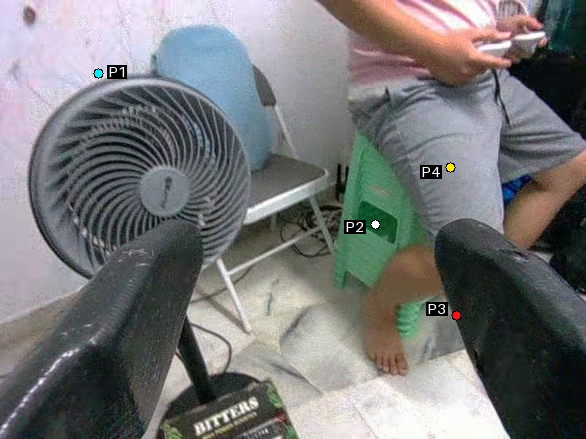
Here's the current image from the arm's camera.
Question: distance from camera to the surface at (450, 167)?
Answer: 69.2 centimetres.

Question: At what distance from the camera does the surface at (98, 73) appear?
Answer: 102.1 centimetres.

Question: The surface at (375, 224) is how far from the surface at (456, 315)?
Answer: 97.0 centimetres.

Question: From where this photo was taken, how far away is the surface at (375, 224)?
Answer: 104.3 centimetres.

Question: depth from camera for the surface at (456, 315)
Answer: 9.1 centimetres.

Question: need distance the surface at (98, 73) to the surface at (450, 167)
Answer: 94.3 centimetres.

